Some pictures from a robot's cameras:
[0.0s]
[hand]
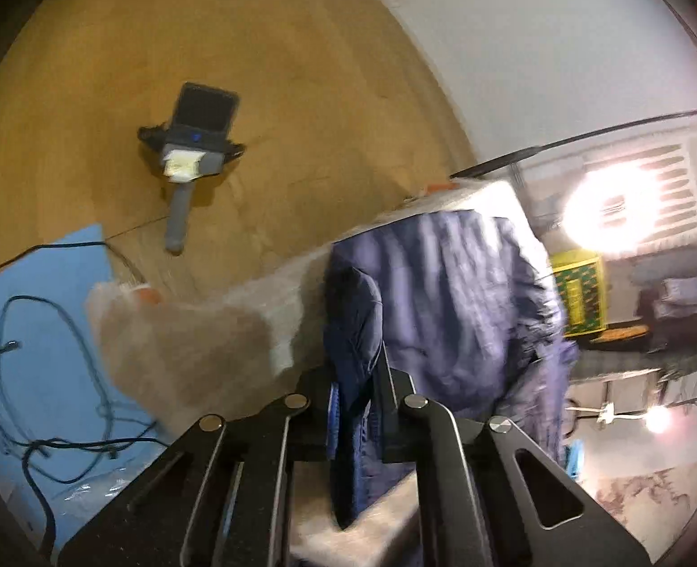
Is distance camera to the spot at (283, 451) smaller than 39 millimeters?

No

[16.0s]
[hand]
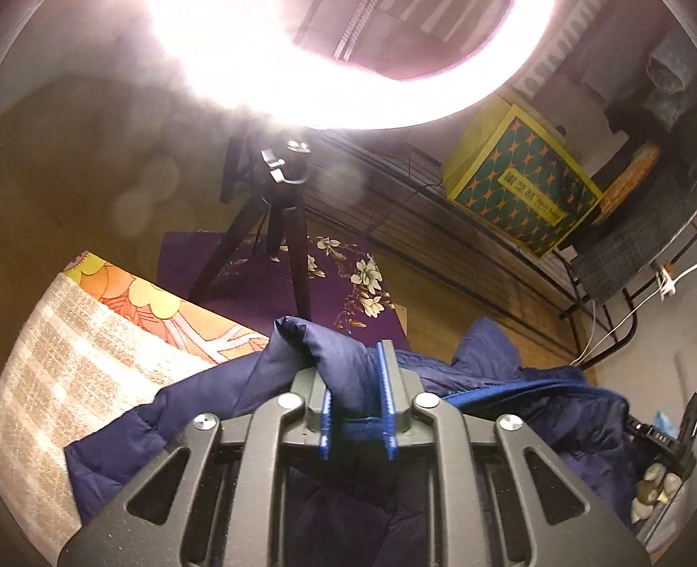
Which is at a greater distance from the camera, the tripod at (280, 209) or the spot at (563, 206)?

The spot at (563, 206)

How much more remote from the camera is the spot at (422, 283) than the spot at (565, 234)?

Around 215 millimeters

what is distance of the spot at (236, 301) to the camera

Around 291 millimeters

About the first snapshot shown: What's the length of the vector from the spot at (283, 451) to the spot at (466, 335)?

Around 179 millimeters

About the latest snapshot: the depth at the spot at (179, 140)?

Around 668 millimeters

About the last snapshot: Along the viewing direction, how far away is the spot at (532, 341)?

Around 839 millimeters

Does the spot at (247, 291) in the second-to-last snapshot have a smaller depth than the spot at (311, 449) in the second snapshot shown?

No

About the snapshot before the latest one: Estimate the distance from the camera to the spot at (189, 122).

Around 255 millimeters

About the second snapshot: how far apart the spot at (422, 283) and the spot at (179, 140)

Around 878 millimeters

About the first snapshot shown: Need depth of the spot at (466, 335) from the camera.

Around 200 millimeters

